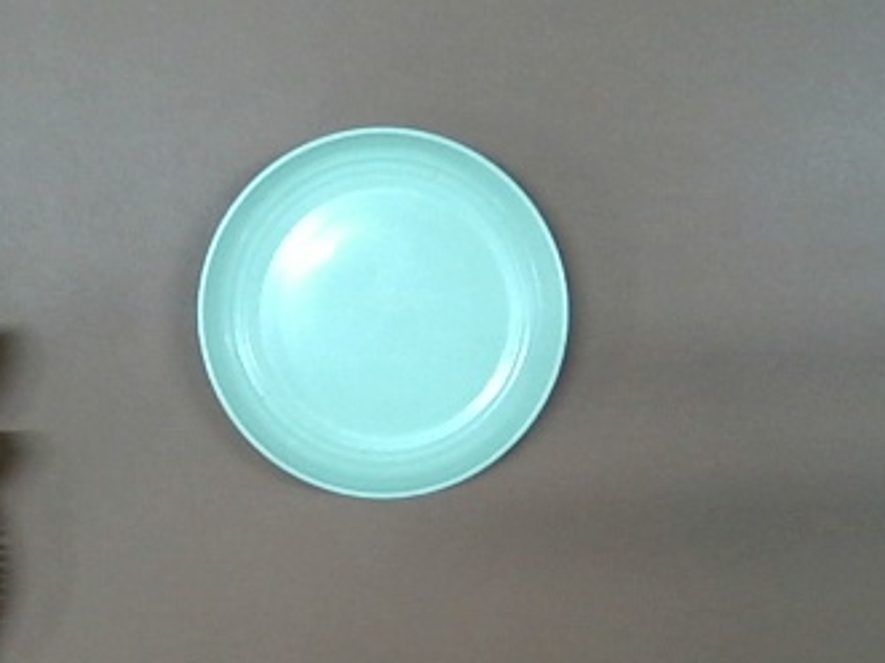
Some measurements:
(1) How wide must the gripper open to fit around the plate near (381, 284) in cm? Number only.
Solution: 19.8
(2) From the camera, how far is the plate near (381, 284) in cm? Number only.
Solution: 56.9
